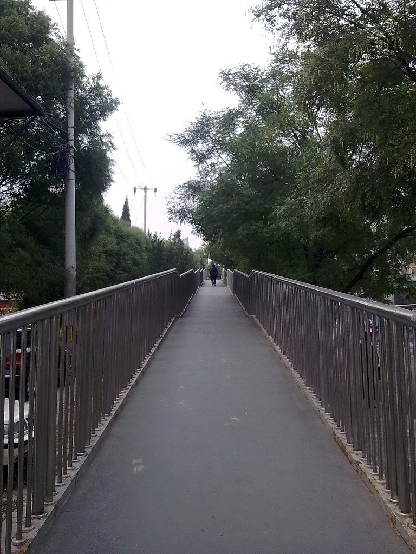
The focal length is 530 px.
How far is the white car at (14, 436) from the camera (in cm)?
285.7
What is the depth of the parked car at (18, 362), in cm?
254.5
